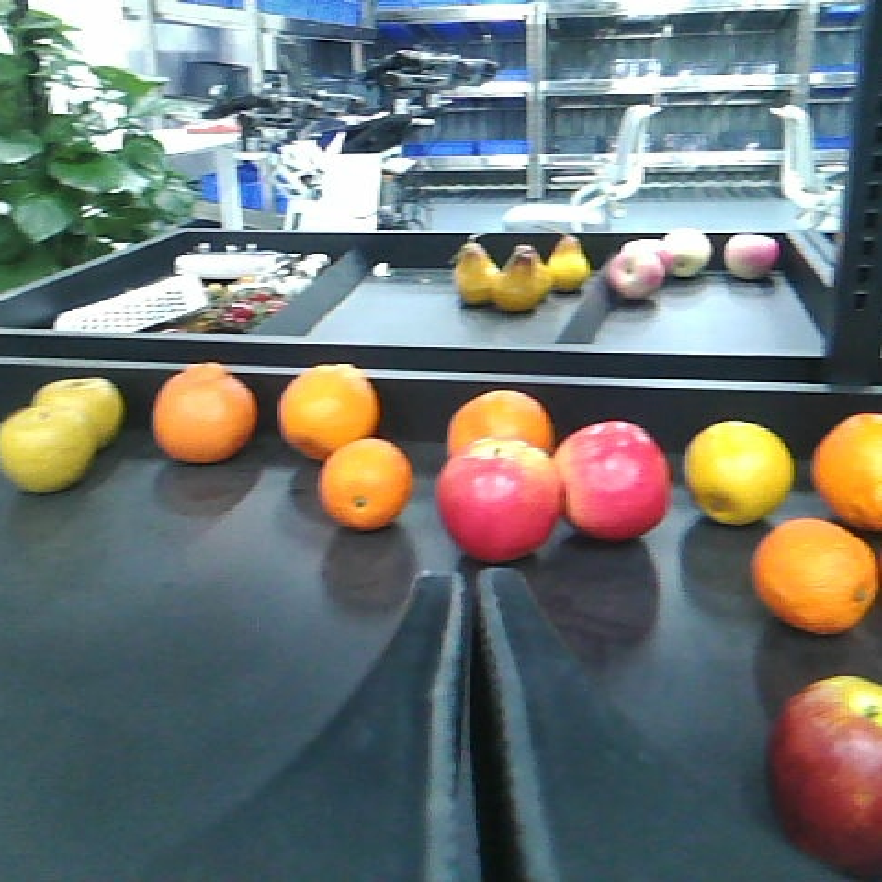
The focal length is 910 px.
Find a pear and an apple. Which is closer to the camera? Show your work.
Pear: at (570, 267), depth ≈ 148.8 cm
Apple: at (860, 761), depth ≈ 39.5 cm
Comparison: 39.5 < 148.8
Closer: apple
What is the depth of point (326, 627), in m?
0.623
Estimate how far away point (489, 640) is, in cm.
9.8
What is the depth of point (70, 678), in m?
0.576
